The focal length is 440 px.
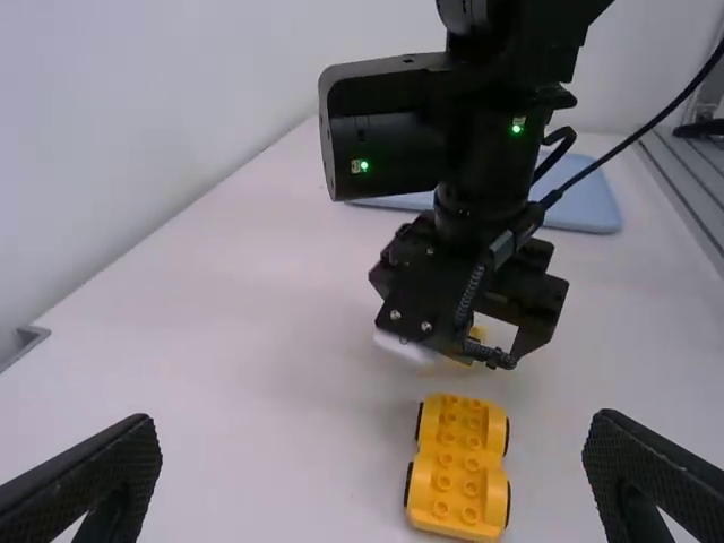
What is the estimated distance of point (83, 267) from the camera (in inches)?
19.38

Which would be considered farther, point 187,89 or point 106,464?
point 187,89

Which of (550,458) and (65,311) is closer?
(550,458)

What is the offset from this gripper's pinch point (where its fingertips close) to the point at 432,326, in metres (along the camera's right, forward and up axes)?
(0.034, 0.156, 0.006)

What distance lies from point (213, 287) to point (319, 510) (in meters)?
0.270

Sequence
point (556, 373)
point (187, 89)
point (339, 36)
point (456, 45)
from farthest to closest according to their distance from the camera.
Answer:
point (339, 36) → point (187, 89) → point (556, 373) → point (456, 45)

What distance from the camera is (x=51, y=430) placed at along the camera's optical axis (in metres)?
0.319

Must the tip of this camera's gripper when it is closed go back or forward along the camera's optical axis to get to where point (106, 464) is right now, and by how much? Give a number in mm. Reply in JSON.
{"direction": "back", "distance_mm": 18}

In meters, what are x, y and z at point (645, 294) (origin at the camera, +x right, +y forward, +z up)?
(0.282, 0.452, -0.019)

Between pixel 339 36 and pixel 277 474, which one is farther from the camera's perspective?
pixel 339 36

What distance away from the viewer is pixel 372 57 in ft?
2.914

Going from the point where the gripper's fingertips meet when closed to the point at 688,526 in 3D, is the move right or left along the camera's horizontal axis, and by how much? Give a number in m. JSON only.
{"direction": "right", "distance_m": 0.047}

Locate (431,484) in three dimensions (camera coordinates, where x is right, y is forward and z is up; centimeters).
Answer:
(3.5, 26.1, -12.4)

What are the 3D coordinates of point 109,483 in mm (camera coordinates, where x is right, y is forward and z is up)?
(-46, 77, -37)

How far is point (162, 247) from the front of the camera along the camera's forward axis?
532 millimetres

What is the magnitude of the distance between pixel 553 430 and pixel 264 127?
2.425 feet

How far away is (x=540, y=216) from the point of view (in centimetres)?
27.2

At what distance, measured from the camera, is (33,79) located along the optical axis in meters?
0.413

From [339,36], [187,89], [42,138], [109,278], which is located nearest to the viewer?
[42,138]

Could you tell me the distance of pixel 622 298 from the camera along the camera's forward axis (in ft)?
1.470

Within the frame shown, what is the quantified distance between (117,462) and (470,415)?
256 millimetres

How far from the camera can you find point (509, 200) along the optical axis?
253mm

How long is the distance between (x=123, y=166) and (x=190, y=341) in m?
0.271

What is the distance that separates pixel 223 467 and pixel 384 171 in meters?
0.221

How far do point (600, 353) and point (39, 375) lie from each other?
1.563 ft

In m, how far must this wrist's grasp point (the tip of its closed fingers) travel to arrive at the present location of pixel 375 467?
0.221

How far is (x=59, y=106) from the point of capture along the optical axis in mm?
441
